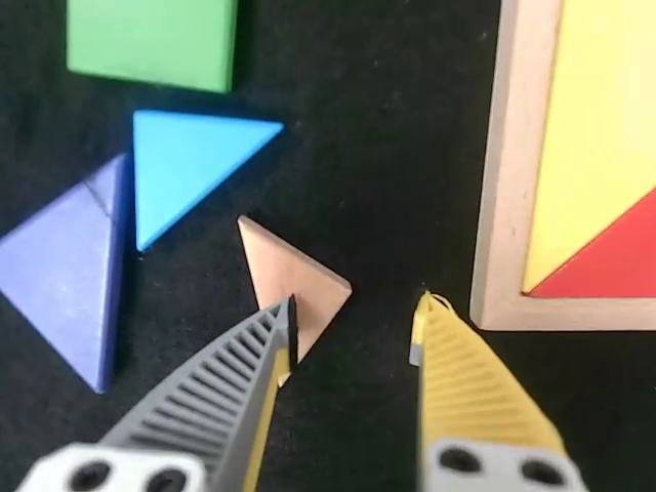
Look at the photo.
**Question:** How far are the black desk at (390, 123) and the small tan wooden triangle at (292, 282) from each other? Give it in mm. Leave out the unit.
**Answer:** 47

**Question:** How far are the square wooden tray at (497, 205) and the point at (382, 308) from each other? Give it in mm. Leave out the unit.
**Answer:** 40

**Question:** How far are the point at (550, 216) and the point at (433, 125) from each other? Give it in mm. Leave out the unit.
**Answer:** 39

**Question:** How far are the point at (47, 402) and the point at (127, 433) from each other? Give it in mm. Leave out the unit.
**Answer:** 71

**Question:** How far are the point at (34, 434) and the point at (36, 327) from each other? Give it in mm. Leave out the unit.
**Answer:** 42

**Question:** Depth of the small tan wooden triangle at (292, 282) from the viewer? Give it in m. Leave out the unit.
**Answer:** 0.120

